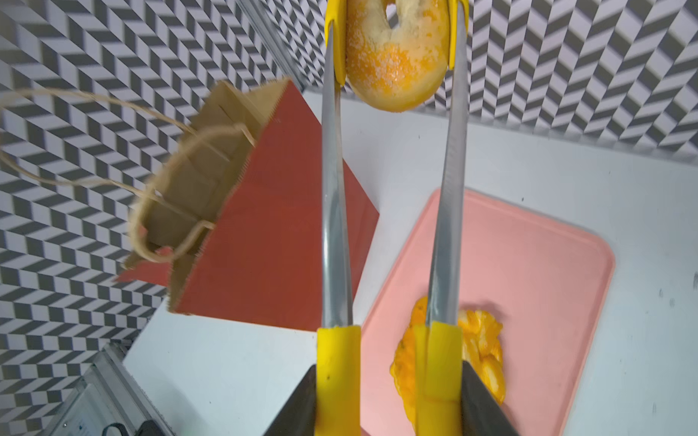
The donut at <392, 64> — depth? 112 millimetres.
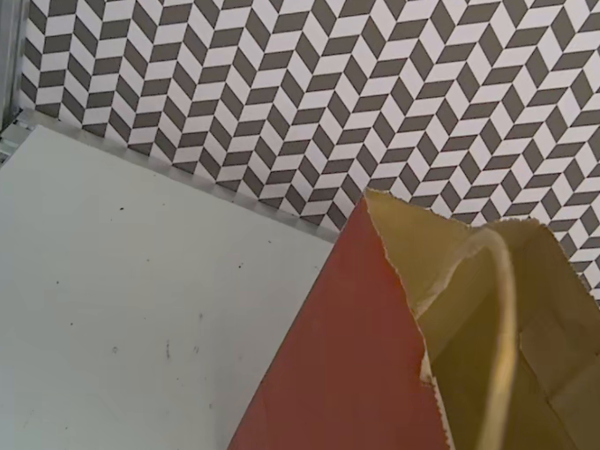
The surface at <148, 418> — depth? 437 millimetres.
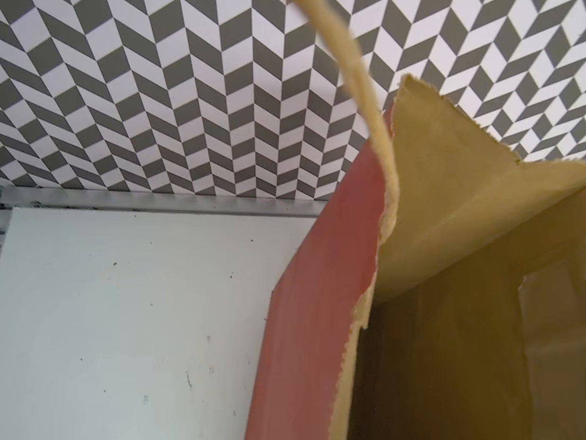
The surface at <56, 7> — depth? 240 millimetres.
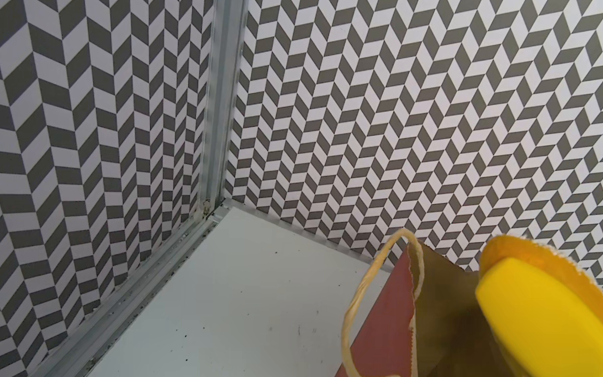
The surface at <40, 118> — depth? 297 millimetres.
